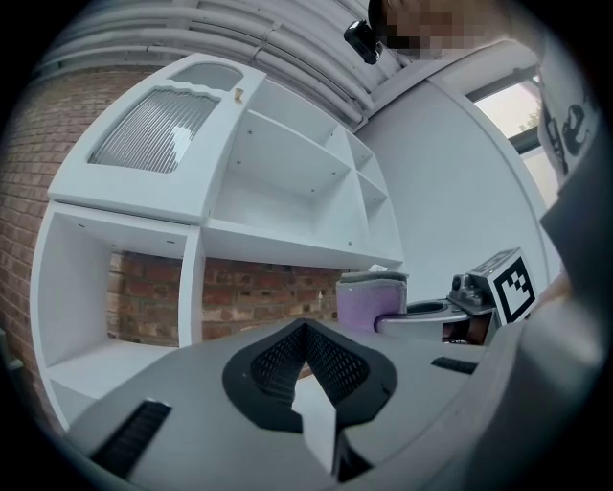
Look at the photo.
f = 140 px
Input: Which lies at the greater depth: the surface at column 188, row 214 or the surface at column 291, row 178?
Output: The surface at column 291, row 178
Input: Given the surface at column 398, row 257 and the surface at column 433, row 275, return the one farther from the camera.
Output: The surface at column 433, row 275
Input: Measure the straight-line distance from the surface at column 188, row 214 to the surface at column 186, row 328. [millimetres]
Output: 143 millimeters
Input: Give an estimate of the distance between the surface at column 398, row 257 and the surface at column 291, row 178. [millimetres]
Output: 562 millimeters
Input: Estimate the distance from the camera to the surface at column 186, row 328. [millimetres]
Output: 132 millimeters
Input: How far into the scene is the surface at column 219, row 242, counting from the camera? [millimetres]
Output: 241 millimeters
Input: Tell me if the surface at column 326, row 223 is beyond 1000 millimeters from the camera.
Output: Nope
